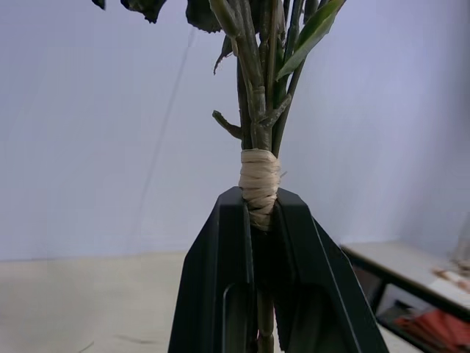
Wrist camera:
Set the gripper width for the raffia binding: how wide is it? Looks like 0.010 metres.
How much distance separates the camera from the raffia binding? It's roughly 0.080 metres from the lens.
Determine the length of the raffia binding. close to 0.021 metres
